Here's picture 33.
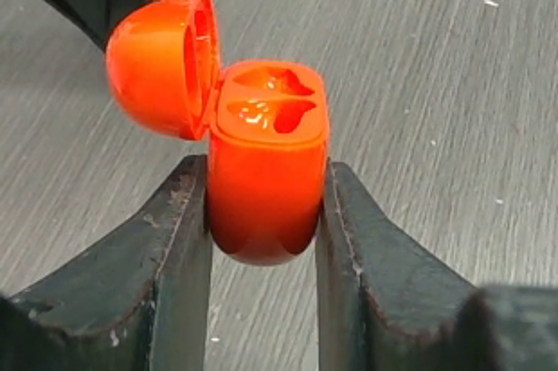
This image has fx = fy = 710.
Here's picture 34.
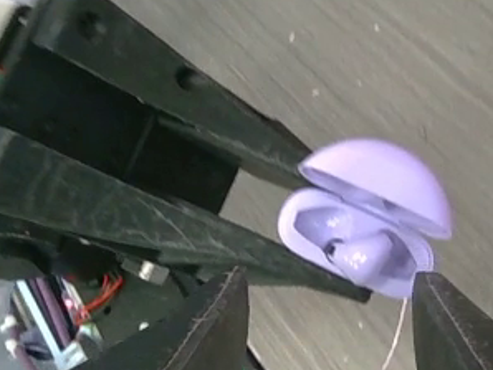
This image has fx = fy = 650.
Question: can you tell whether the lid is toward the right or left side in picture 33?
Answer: Left.

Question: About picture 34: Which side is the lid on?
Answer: Right.

